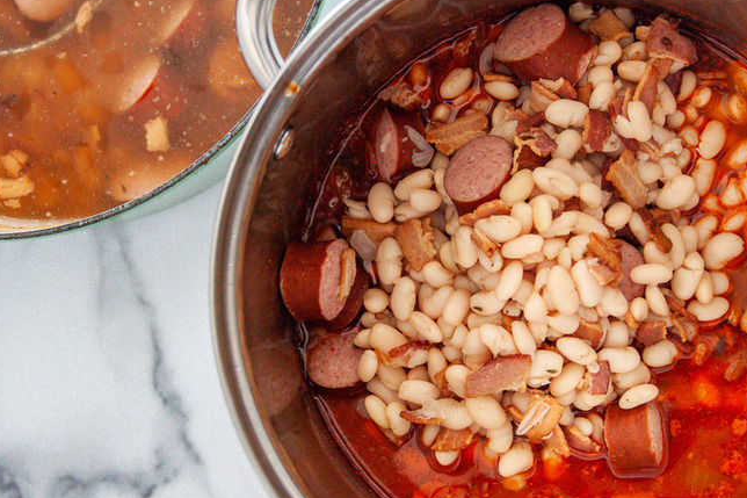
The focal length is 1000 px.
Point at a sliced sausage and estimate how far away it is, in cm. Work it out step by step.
Location: (544, 45)
Endpoints: (499, 38), (593, 52)
Span in the image = √((593 - 499)² + (52 - 38)²) = 95 px
Real span ≈ 4.0 cm
Depth = focal length · real span / span in the image = 1000 · 4.0 / 95 = 42.1 cm
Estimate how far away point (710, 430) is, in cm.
42.4
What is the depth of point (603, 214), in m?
0.426
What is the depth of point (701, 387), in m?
0.425
